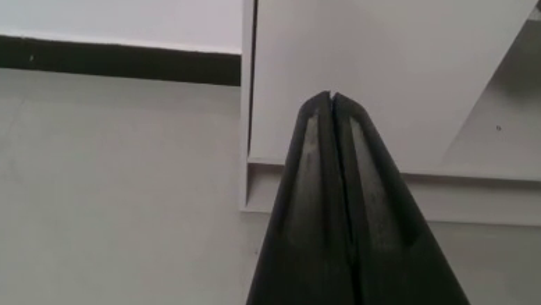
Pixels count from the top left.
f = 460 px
How far is pixel (409, 117) away from the tiled floor @ (34, 219)? Answer in mm. Roughly is fine.
455 millimetres
Pixel (114, 92) farther than pixel (409, 117) by? Answer in mm. Roughly is fine.
248 millimetres
the camera and the tiled floor @ (34, 219) more than 1100 millimetres apart?
no
Which is the more distant of pixel (29, 233) and pixel (260, 77)?
pixel (29, 233)
Which one is deeper in the image, pixel (526, 201) or pixel (395, 73)?
pixel (526, 201)
Tell me how far into the scene pixel (46, 87) sits, measured from the camera. Answer in mm. Roughly is fine.
672 millimetres
Checking: how far is pixel (260, 77) from pixel (29, 233)? Answer in mm. Roughly is fine.
360 millimetres
